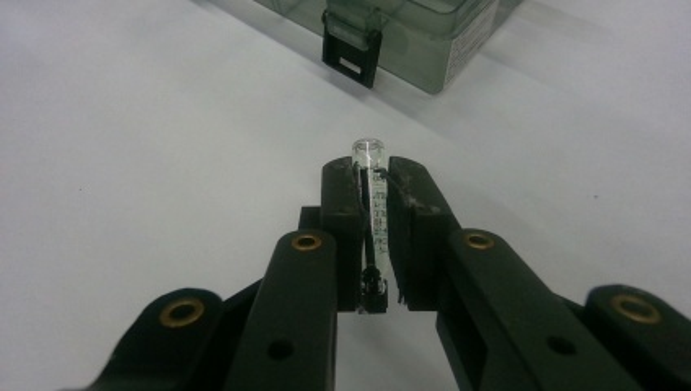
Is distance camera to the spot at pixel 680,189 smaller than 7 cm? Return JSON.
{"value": false}
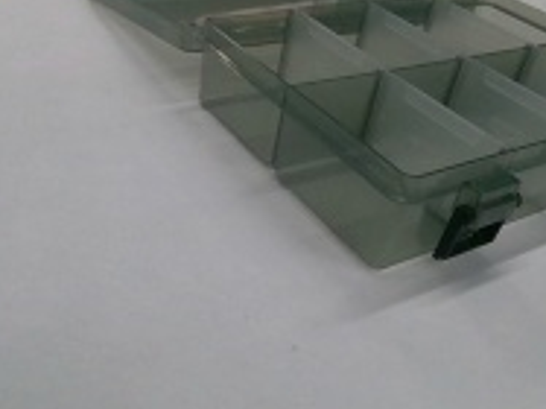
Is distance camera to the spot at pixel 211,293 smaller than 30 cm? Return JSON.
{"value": true}
